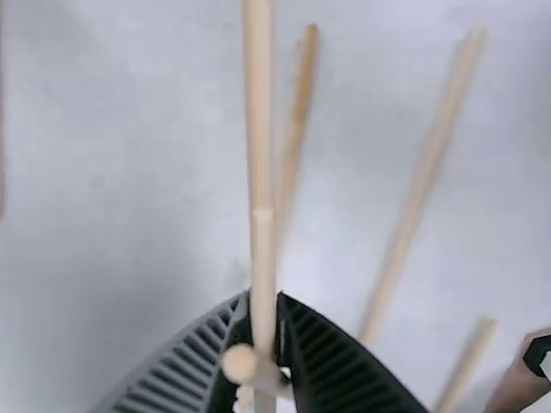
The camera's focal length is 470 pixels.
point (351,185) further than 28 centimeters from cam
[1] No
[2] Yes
[1] No
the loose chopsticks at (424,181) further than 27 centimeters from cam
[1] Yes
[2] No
[2] No
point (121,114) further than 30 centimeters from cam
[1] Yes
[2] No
[2] No
